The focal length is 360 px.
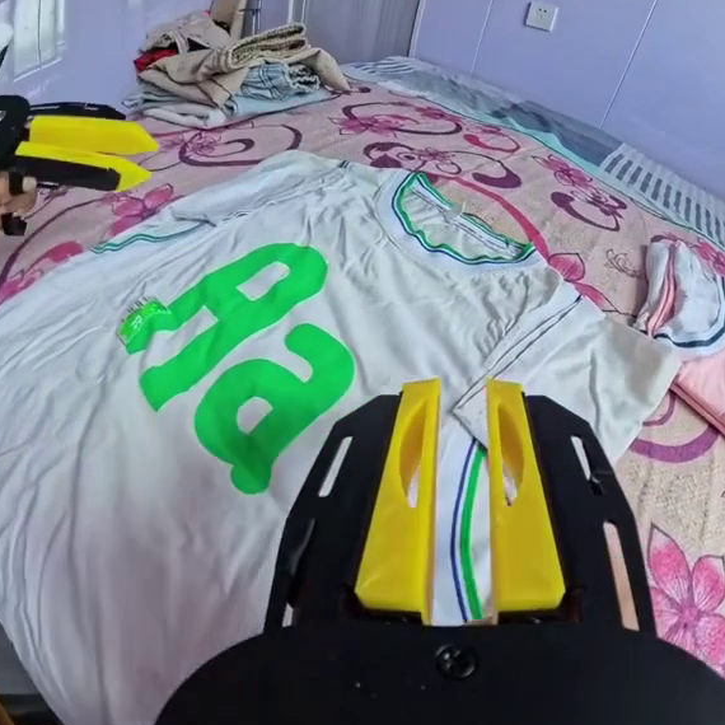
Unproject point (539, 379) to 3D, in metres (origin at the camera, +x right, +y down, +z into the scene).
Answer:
(0.138, 0.012, 0.258)

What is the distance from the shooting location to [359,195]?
42.3 centimetres

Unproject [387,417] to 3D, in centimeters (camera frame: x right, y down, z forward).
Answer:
(0.7, 1.5, 10.1)

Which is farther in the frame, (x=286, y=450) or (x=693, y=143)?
(x=693, y=143)

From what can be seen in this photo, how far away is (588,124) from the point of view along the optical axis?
36.62 inches

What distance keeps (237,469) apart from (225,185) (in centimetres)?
38.3

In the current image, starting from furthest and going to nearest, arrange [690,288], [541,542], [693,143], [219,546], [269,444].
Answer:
1. [693,143]
2. [690,288]
3. [269,444]
4. [219,546]
5. [541,542]

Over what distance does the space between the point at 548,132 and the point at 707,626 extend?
103.1 cm

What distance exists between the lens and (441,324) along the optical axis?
0.296 metres

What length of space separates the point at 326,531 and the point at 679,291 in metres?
0.469

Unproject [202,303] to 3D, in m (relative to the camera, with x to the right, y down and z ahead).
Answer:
(-0.140, -0.051, 0.306)

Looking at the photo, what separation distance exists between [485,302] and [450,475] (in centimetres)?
17.1

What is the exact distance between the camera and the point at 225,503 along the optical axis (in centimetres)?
20.8

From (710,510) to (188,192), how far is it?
2.231 ft

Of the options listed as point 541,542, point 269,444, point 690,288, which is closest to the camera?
point 541,542

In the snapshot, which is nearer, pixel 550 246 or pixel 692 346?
pixel 692 346

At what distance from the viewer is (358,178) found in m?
0.452

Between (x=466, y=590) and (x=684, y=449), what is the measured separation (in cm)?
24.1

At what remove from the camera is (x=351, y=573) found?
0.063 metres

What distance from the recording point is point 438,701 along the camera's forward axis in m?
0.036

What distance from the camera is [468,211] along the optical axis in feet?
1.386

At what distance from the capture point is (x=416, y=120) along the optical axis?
66.1 cm

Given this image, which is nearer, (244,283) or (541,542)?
(541,542)
